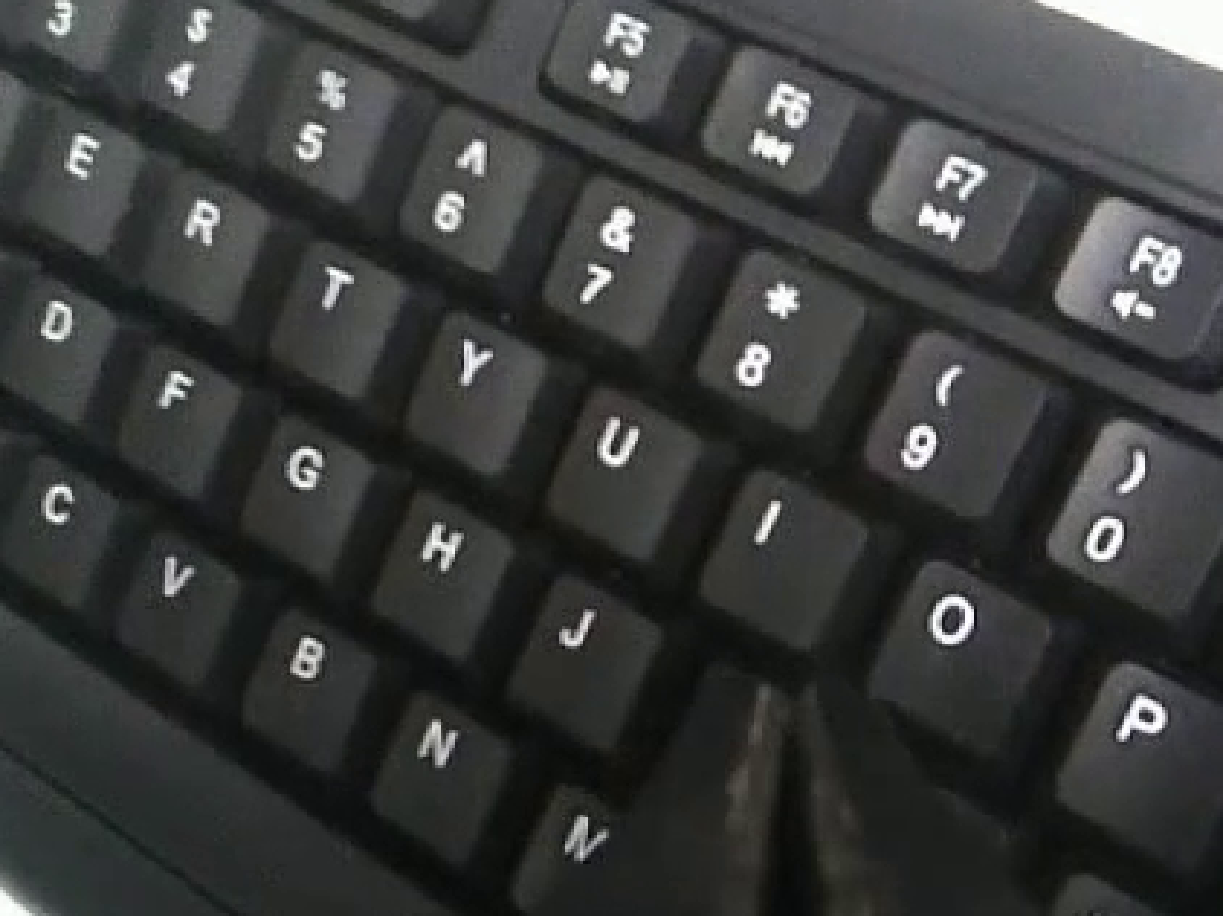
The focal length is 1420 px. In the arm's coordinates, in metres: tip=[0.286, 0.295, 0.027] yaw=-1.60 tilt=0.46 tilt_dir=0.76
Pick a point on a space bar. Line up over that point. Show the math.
Space bar: at (233, 836)
Going straight down, the gripper lands at: (846, 800)
Error right in the image ≈ -0.073 m
Error up in the image ≈ -0.012 m
Image right, in the arm's axes = (cos(yaw), sin(yaw)) = (cos(-1.60), sin(-1.60)) = (-0.029, -1.000)
Image up, in the arm's axes = (-sin(yaw), cos(yaw)) = (1.000, -0.029)
Move = error right * image right + error up * image up = -0.073 * (-0.029, -1.000) + (-0.012) * (1.000, -0.029) = (-0.010, 0.073) m
New position = tip + move = (0.286, 0.295) + (-0.010, 0.073) = (0.276, 0.368) m
Distance to move = sqrt((-0.010)^2 + 0.073^2) = 0.074 m
Lined up before the move (within 0.02 m)? 0.074 >= 0.02, so no
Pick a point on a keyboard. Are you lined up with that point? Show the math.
Keyboard: at (444, 305)
Going straight down, the gripper lands at: (846, 800)
Error right in the image ≈ -0.046 m
Error up in the image ≈ 0.049 m
Image right, in the arm's axes = (cos(yaw), sin(yaw)) = (cos(-1.60), sin(-1.60)) = (-0.029, -1.000)
Image up, in the arm's axes = (-sin(yaw), cos(yaw)) = (1.000, -0.029)
Move = error right * image right + error up * image up = -0.046 * (-0.029, -1.000) + 0.049 * (1.000, -0.029) = (0.050, 0.045) m
New position = tip + move = (0.286, 0.295) + (0.050, 0.045) = (0.336, 0.340) m
Distance to move = sqrt(0.050^2 + 0.045^2) = 0.067 m
Lined up (within 0.02 m)? 0.067 >= 0.02, so no
